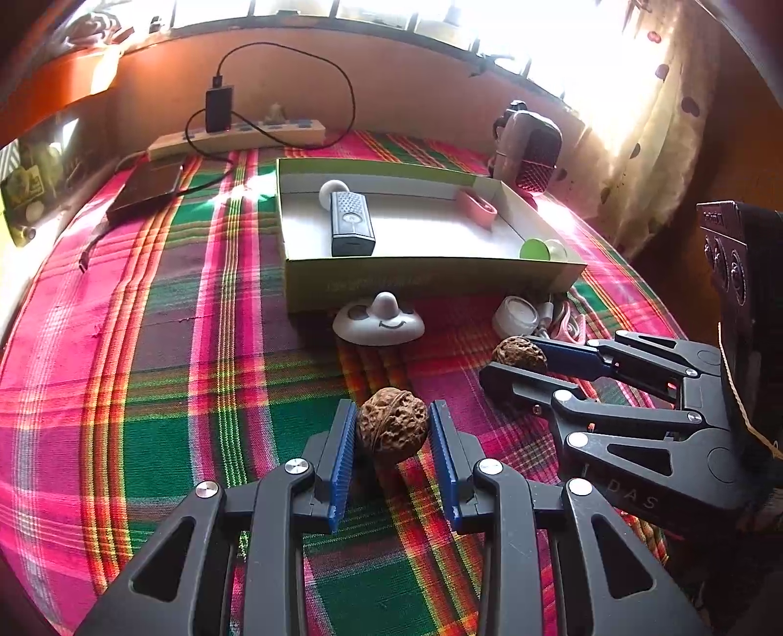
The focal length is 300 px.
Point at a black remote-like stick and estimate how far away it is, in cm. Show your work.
Location: (352, 235)
Opposite edges: (331, 224), (371, 223)
Size in pixels = √((371 − 331)² + (224 − 223)²) = 40 px
Physical size ≈ 2.5 cm
Distance from the camera = focal length × physical size ÷ size in pixels = 300 × 2.5 ÷ 40 = 18.8 cm
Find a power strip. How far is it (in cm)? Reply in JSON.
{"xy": [297, 131], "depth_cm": 32.6}
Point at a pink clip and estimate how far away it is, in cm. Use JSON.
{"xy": [471, 204], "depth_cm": 27.3}
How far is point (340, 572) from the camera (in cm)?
8.4
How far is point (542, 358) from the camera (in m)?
0.145
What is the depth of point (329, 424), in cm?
12.3
